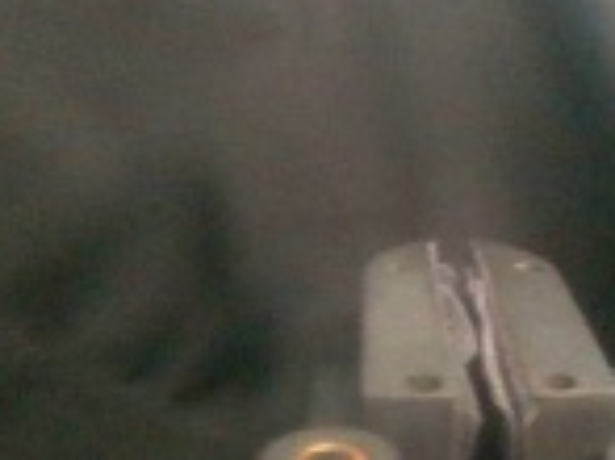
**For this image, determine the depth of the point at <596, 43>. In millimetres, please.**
approximately 168 mm

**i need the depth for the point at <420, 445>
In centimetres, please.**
approximately 8.0 cm

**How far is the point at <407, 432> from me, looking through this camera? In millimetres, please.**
approximately 80 mm

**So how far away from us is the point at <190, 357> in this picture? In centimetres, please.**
approximately 14.6 cm

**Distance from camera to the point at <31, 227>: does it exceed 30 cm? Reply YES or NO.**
NO

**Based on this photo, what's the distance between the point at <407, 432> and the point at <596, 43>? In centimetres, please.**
approximately 11.2 cm

